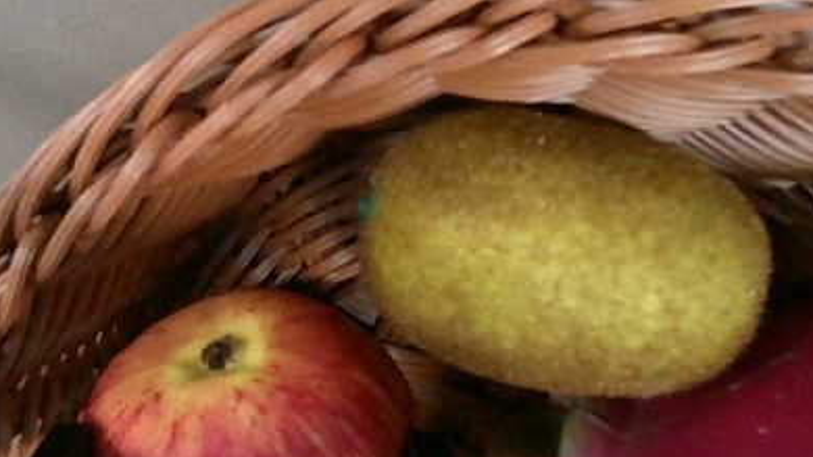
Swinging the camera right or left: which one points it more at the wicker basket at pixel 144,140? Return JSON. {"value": "left"}
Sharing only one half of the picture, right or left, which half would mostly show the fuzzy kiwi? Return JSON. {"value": "right"}
